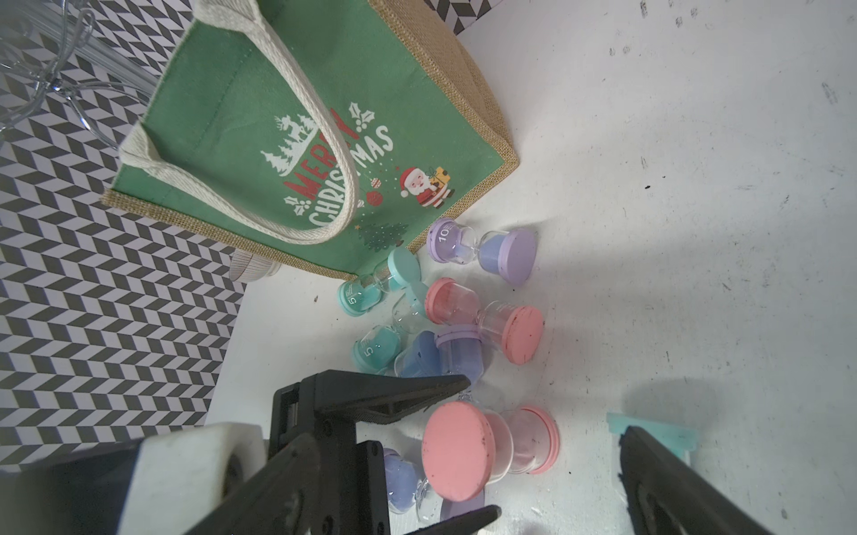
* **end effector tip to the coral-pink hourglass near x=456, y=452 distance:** 6.7 centimetres
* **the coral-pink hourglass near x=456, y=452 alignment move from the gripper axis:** left by 0.1 centimetres, then down by 5.5 centimetres
